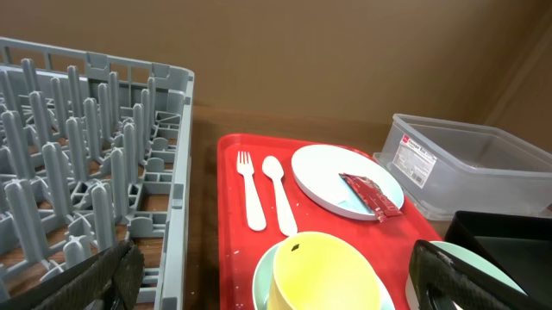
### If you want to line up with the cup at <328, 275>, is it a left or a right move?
I'm going with right.

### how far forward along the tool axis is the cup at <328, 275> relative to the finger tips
0.083 m along the approach axis.

